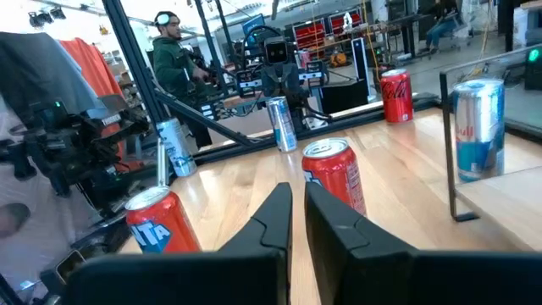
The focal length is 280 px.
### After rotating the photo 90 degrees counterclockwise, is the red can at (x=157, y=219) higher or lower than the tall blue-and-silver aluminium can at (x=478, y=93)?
Lower

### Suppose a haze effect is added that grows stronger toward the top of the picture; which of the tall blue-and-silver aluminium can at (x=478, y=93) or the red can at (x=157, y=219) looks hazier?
The tall blue-and-silver aluminium can

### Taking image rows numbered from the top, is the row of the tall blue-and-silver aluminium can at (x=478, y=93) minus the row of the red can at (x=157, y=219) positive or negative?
Negative

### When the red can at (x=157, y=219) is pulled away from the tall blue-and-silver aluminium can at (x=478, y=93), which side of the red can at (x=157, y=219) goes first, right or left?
Left

